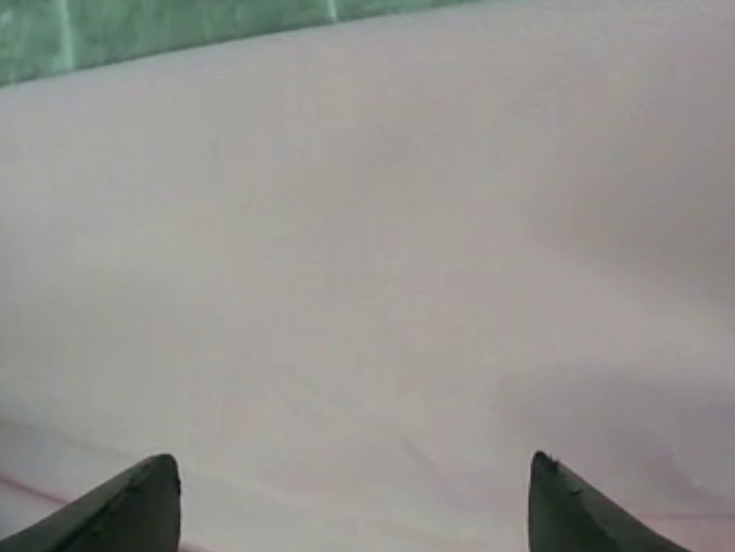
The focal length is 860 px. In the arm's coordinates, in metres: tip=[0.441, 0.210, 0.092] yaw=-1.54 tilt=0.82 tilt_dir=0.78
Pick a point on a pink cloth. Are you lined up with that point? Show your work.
Pink cloth: at (703, 233)
Spot straight below the gripper: (546, 368)
Offset right in the image ≈ 0.034 m
Offset up in the image ≈ 0.035 m
Image right, in the arm's axes = (cos(yaw), sin(yaw)) = (cos(-1.54), sin(-1.54)) = (0.031, -1.000)
Image up, in the arm's axes = (-sin(yaw), cos(yaw)) = (1.000, 0.031)
Move = offset right · image right + offset up · image up = 0.034 · (0.031, -1.000) + 0.035 · (1.000, 0.031) = (0.036, -0.033) m
Goal = tip + move = (0.441, 0.210) + (0.036, -0.033) = (0.477, 0.177) m
Length of the move = √(0.036² + (-0.033)²) = 0.049 m
Lined up (within 0.02 m)? 0.049 ≥ 0.02, so no
